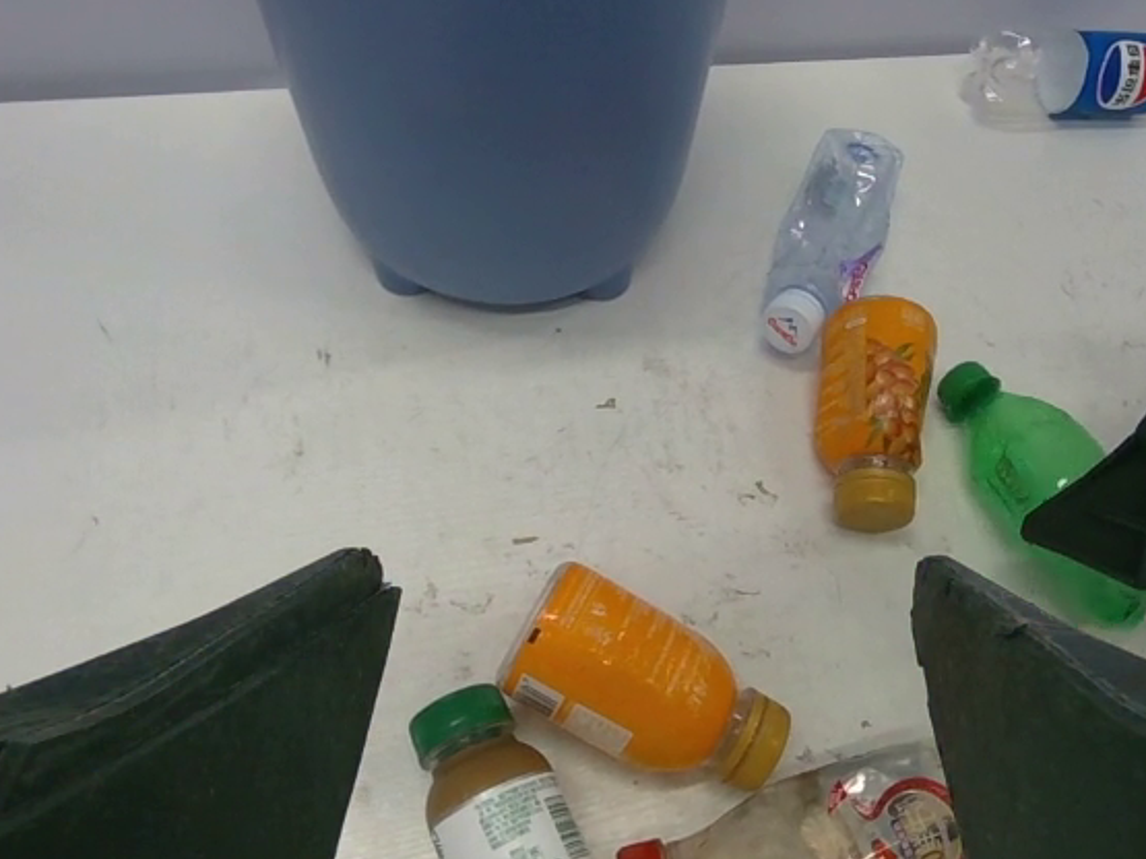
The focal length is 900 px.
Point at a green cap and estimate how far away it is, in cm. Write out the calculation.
Location: (465, 711)
Opposite edges: (414, 743), (502, 697)
Apparent span = √((502 - 414)² + (743 - 697)²) = 99 px
True span ≈ 3.8 cm
Depth = focal length · true span / apparent span = 900 · 3.8 / 99 = 34.5 cm
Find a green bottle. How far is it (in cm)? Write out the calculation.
Location: (1031, 447)
Opposite edges: (1003, 527), (1101, 451)
Apparent span = √((1101 - 1003)² + (527 - 451)²) = 124 px
True span ≈ 6.1 cm
Depth = focal length · true span / apparent span = 900 · 6.1 / 124 = 44.3 cm
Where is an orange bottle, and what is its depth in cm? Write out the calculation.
Location: (612, 665)
Opposite edges: (529, 620), (775, 764)
Apparent span = √((775 - 529)² + (764 - 620)²) = 285 px
True span ≈ 11.7 cm
Depth = focal length · true span / apparent span = 900 · 11.7 / 285 = 36.9 cm
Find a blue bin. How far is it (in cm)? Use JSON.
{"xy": [496, 81], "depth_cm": 35.5}
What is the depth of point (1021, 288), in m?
0.571
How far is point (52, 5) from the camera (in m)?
0.514
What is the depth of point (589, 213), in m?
0.443
